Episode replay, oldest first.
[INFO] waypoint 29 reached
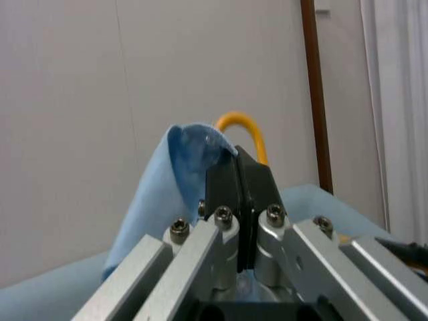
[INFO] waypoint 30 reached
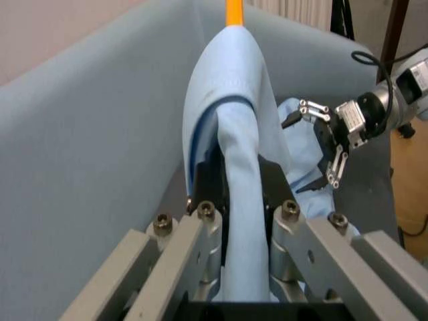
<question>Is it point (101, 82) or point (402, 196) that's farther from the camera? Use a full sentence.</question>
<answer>Looking at point (101, 82) and point (402, 196), the one further back is point (402, 196).</answer>
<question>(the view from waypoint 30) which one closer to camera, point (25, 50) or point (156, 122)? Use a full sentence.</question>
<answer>In the comparison between point (25, 50) and point (156, 122), the closer to the camera is point (25, 50).</answer>
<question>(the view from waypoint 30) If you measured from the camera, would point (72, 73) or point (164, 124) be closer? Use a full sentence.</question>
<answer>Of point (72, 73) and point (164, 124), the camera is closer to point (72, 73).</answer>
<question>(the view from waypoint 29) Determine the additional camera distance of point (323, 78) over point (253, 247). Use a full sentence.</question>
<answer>The depth of point (323, 78) minus the depth of point (253, 247) comes out to 84.4cm.</answer>
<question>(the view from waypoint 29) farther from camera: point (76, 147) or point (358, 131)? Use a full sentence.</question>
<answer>Of point (76, 147) and point (358, 131), the more distant from the viewpoint is point (358, 131).</answer>
